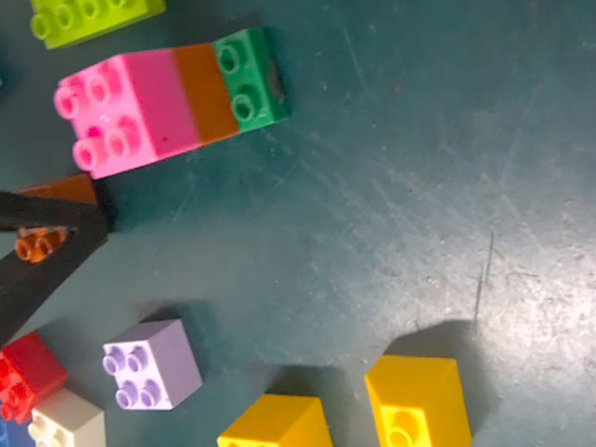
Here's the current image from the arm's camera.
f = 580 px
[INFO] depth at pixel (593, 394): 0.178 m
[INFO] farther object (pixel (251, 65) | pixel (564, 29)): Pixel (251, 65)
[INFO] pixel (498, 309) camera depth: 0.189 m
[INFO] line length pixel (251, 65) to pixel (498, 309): 0.116 m
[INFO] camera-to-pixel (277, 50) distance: 0.210 m
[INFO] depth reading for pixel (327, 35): 0.196 m
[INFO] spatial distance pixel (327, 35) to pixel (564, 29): 0.079 m
